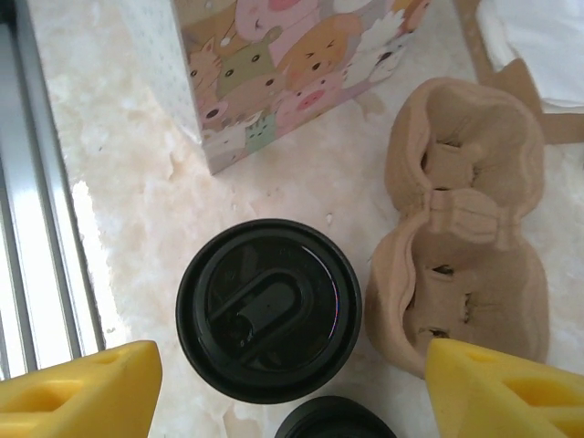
### If the round black lid at (268, 301) had been mistakenly moved to exactly where the brown pulp cup carrier at (457, 274) is, which way would it need to go back in the image, left or right?
left

### If someone wrongly assumed the round black lid at (268, 301) and the brown pulp cup carrier at (457, 274) were equally far from the camera, would they overestimate or underestimate how big the brown pulp cup carrier at (457, 274) is compared with the round black lid at (268, 301)?
underestimate

### Which direction, right or left, would a camera pan that heads toward the brown pulp cup carrier at (457, 274)?
right

